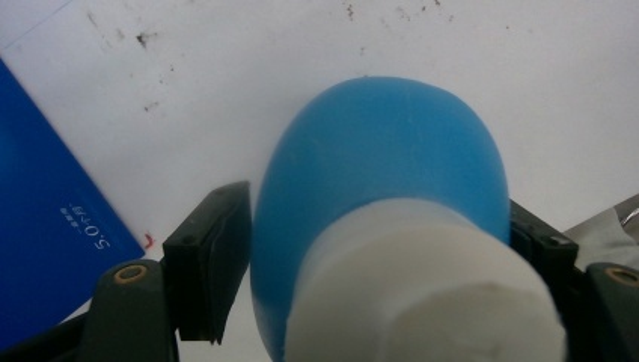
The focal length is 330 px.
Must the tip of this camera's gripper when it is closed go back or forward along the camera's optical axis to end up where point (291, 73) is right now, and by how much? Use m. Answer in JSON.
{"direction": "forward", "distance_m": 0.095}

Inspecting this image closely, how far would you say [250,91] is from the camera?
0.211 meters

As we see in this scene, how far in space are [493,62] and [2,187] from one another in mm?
286

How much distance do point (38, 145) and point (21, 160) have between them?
1.8 cm

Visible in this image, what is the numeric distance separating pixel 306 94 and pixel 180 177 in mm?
103

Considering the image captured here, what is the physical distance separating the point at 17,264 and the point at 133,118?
102 millimetres

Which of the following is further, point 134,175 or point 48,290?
point 134,175

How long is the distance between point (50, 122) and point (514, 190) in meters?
0.315

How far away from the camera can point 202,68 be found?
208mm

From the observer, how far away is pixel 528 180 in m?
0.224

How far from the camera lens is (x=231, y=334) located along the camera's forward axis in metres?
0.250

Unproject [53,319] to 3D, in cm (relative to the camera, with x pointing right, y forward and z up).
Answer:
(-13.7, 16.7, -7.1)

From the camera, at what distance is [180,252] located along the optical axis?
7.2 centimetres

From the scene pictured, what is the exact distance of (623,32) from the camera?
203 millimetres

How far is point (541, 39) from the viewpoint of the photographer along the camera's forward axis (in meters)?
0.204

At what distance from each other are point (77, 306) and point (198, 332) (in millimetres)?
149

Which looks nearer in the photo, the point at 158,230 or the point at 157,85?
the point at 157,85

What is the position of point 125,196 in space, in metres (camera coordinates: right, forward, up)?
(-0.134, 0.226, -0.011)

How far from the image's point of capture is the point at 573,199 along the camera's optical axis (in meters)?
0.227

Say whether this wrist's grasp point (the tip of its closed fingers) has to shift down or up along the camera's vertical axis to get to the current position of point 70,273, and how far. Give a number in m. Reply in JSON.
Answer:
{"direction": "down", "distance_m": 0.043}

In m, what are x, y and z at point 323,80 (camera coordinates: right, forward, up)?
(0.002, 0.209, 0.064)

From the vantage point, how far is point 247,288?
241mm

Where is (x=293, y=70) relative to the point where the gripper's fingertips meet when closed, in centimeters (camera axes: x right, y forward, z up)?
(-2.7, 9.4, 7.8)

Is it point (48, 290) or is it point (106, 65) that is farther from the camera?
point (106, 65)

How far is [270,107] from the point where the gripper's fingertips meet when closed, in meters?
0.121
